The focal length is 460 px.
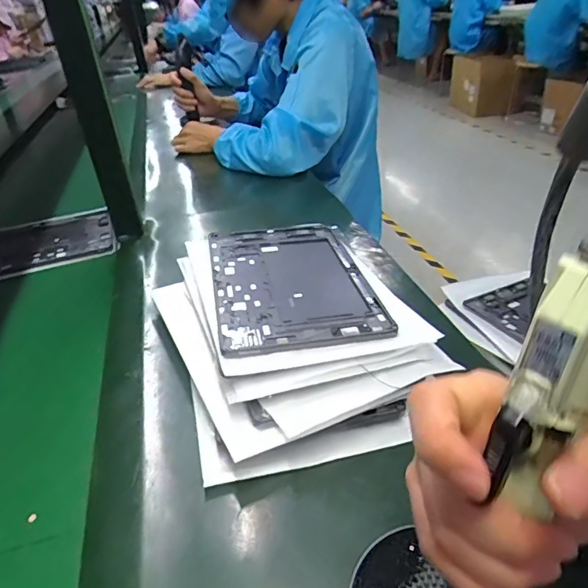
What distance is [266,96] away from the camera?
120.9 centimetres

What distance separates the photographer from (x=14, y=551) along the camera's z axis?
0.34m

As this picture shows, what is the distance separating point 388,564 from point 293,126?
773 mm

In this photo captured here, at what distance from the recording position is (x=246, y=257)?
0.57 metres

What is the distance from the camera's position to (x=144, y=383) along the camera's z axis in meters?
0.46

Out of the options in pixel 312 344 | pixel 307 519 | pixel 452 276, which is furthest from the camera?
pixel 452 276

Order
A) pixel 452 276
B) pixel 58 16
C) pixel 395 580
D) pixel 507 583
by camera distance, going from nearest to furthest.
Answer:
pixel 507 583 < pixel 395 580 < pixel 58 16 < pixel 452 276

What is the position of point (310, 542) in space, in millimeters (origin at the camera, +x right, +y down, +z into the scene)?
(12, 183, 342)

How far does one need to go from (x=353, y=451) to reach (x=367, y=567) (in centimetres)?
10.2

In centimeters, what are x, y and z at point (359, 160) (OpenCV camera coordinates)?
(15.3, -31.1, 108.5)

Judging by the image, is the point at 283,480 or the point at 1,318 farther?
the point at 1,318

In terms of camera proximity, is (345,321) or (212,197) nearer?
(345,321)

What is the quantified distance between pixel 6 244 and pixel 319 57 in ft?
2.01

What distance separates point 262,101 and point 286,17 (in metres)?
0.33

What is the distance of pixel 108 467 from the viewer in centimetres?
39.0

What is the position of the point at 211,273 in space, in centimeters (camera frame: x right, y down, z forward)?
(-9.3, -2.3, 52.6)

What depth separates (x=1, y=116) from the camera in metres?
2.00

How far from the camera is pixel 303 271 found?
0.54 m

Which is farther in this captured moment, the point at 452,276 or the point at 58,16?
the point at 452,276

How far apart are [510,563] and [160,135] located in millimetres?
1088

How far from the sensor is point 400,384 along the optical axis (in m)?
0.42

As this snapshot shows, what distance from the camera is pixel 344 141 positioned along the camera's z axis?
1.01 metres

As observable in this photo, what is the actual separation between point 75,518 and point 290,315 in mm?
247
